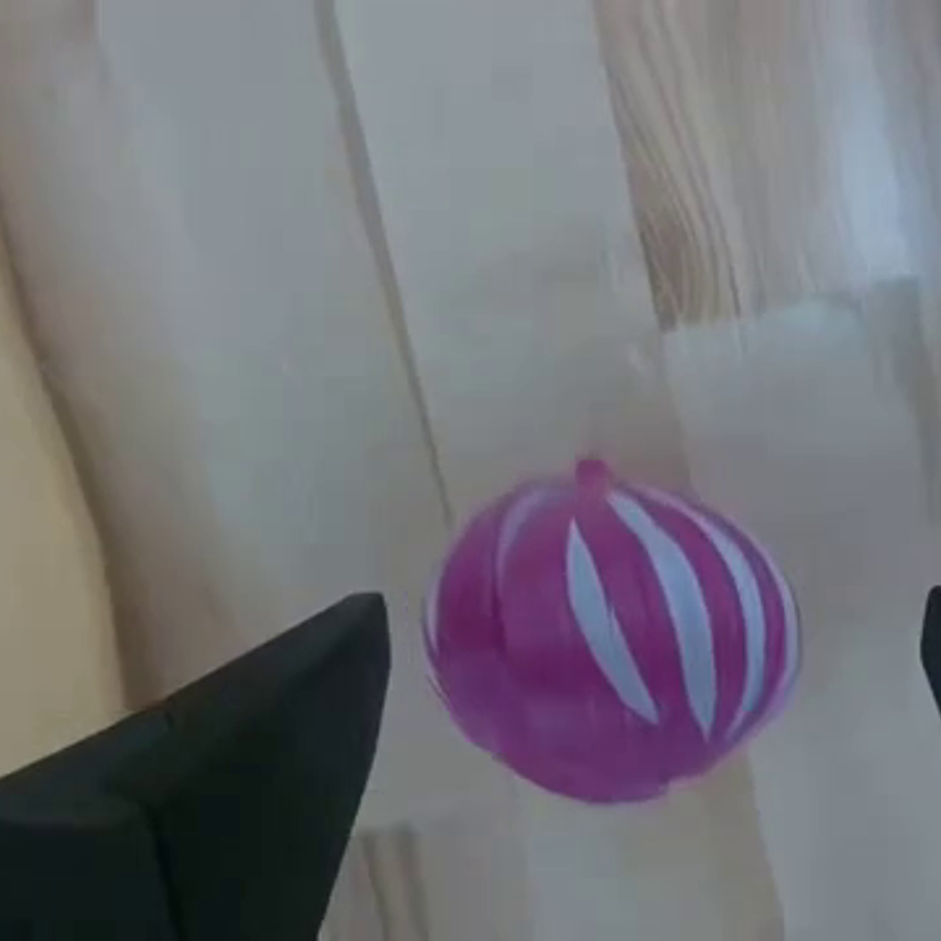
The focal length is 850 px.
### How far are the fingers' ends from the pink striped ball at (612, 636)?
0.008 m.

